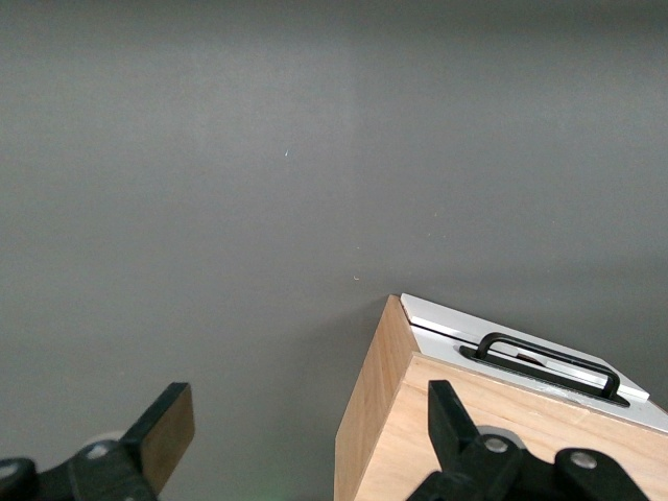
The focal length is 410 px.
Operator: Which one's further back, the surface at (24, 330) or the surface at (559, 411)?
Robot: the surface at (24, 330)
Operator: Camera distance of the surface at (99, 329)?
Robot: 61.4 cm
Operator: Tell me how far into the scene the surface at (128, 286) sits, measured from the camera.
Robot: 60.1 cm
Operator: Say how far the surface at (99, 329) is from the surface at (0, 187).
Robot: 24.5 cm
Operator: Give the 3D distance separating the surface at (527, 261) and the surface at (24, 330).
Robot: 76.5 cm
